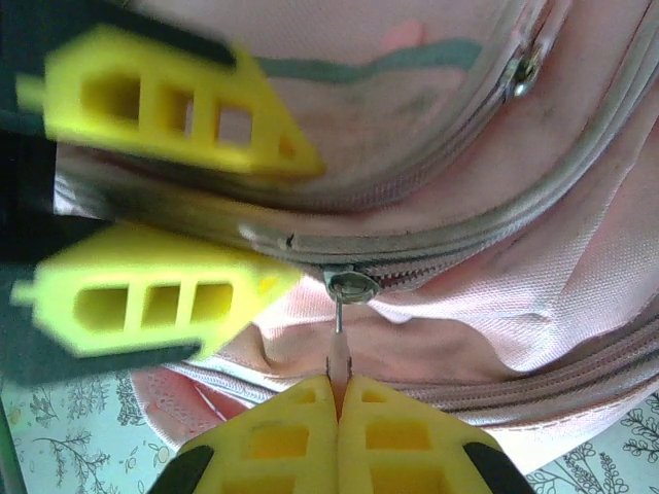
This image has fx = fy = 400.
* **the point at (417, 237) camera range:** 94 mm.
* **the point at (93, 425) camera range:** 271 mm.
* **depth at the zip slider at (350, 284):** 95 mm.
